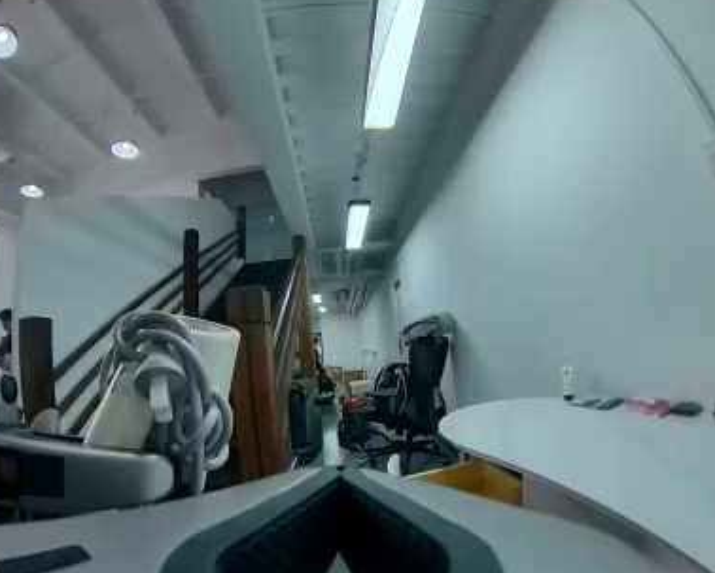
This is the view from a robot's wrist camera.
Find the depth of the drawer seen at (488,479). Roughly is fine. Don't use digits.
twenty-seven inches
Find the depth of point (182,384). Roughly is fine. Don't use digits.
five inches
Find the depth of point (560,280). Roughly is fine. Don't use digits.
forty inches
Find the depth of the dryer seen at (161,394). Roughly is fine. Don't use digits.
five inches
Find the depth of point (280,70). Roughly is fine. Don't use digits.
fifty-seven inches
